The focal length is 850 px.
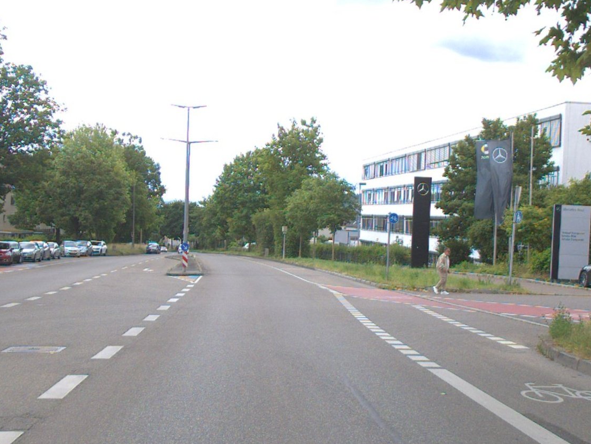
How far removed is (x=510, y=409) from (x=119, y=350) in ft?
20.0

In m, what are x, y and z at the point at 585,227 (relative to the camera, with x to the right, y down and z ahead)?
(12.09, 0.21, 36.18)

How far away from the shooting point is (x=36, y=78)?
186ft

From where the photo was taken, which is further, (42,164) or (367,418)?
(42,164)

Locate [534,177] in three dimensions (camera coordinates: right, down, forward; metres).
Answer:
(15.09, -2.66, 54.82)

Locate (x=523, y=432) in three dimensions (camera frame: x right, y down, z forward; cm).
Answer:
(191, 168, 722)

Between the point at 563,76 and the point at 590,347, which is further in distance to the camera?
the point at 590,347

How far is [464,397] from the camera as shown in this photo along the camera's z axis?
8.73 m

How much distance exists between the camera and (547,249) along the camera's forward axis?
3886 cm

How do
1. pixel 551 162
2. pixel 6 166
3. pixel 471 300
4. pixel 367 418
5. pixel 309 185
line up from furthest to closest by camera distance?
pixel 309 185
pixel 551 162
pixel 6 166
pixel 471 300
pixel 367 418

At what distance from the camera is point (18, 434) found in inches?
263

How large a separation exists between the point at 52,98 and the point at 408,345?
49008 mm

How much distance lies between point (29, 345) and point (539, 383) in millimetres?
7463

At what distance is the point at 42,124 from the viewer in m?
55.6

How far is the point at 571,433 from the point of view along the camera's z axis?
713 centimetres

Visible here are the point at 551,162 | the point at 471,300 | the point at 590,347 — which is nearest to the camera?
the point at 590,347

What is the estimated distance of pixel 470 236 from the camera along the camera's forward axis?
54081mm

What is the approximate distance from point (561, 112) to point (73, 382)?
198ft

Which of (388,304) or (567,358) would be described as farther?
(388,304)

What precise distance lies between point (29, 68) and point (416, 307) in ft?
143

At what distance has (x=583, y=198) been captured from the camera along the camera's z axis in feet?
128

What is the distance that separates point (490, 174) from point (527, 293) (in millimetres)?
21003

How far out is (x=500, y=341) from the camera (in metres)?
14.3
